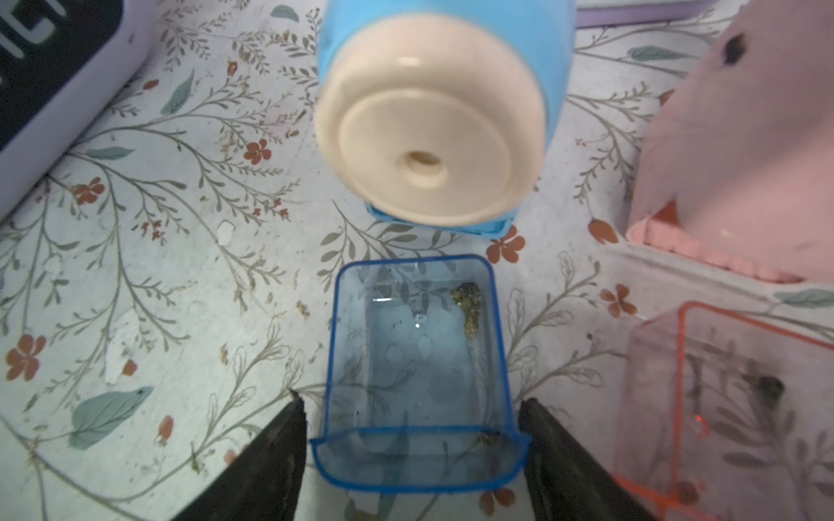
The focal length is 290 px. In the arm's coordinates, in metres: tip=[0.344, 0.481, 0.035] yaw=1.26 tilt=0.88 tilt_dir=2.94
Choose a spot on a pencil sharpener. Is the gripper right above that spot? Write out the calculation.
Pencil sharpener: at (433, 90)
Going straight down, the gripper lands at: (417, 419)
Offset right in the picture ≈ 0.012 m
Offset up in the picture ≈ 0.052 m
Picture right, in the arm's axes = (cos(yaw), sin(yaw)) = (cos(1.26), sin(1.26)) = (0.306, 0.952)
Picture up, in the arm's axes = (-sin(yaw), cos(yaw)) = (-0.952, 0.306)
Move = offset right × picture right + offset up × picture up = 0.012 × (0.306, 0.952) + 0.052 × (-0.952, 0.306) = (-0.046, 0.027) m
Goal = tip + move = (0.344, 0.481) + (-0.046, 0.027) = (0.298, 0.508) m
Length of the move = √((-0.046)² + 0.027²) = 0.053 m
Lined up (within 0.02 m)? 0.053 ≥ 0.02, so no
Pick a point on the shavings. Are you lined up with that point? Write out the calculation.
Shavings: at (469, 306)
Going straight down, the gripper lands at: (417, 419)
Offset right in the picture ≈ 0.021 m
Offset up in the picture ≈ 0.037 m
Picture right, in the arm's axes = (cos(yaw), sin(yaw)) = (cos(1.26), sin(1.26)) = (0.306, 0.952)
Picture up, in the arm's axes = (-sin(yaw), cos(yaw)) = (-0.952, 0.306)
Move = offset right × picture right + offset up × picture up = 0.021 × (0.306, 0.952) + 0.037 × (-0.952, 0.306) = (-0.029, 0.031) m
Goal = tip + move = (0.344, 0.481) + (-0.029, 0.031) = (0.315, 0.512) m
Length of the move = √((-0.029)² + 0.031²) = 0.042 m
Lined up (within 0.02 m)? 0.042 ≥ 0.02, so no
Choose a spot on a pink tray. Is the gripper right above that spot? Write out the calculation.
Pink tray: at (721, 405)
Going straight down, the gripper lands at: (417, 419)
Offset right in the picture ≈ 0.101 m
Offset up in the picture ≈ 0.005 m
Picture right, in the arm's axes = (cos(yaw), sin(yaw)) = (cos(1.26), sin(1.26)) = (0.306, 0.952)
Picture up, in the arm's axes = (-sin(yaw), cos(yaw)) = (-0.952, 0.306)
Move = offset right × picture right + offset up × picture up = 0.101 × (0.306, 0.952) + 0.005 × (-0.952, 0.306) = (0.026, 0.098) m
Goal = tip + move = (0.344, 0.481) + (0.026, 0.098) = (0.370, 0.579) m
Length of the move = √(0.026² + 0.098²) = 0.101 m
Lined up (within 0.02 m)? 0.101 ≥ 0.02, so no
